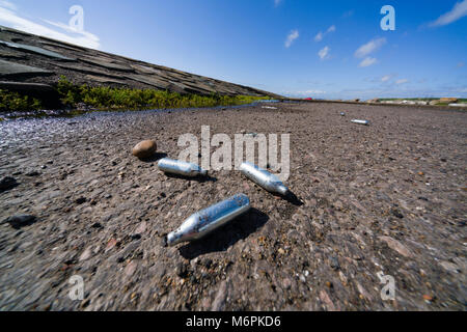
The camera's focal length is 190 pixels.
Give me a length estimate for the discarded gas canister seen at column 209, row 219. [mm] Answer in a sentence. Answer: In real life, the discarded gas canister seen at column 209, row 219 is about 60 mm long.
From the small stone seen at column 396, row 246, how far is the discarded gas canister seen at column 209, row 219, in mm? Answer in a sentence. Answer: Measured in 3D, the distance from the small stone seen at column 396, row 246 to the discarded gas canister seen at column 209, row 219 is 121 mm.
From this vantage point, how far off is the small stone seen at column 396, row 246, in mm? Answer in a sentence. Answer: The camera's distance to the small stone seen at column 396, row 246 comes out to 124 mm.
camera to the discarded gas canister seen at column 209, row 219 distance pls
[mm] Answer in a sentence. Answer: Looking through the camera, the discarded gas canister seen at column 209, row 219 is about 126 mm away.
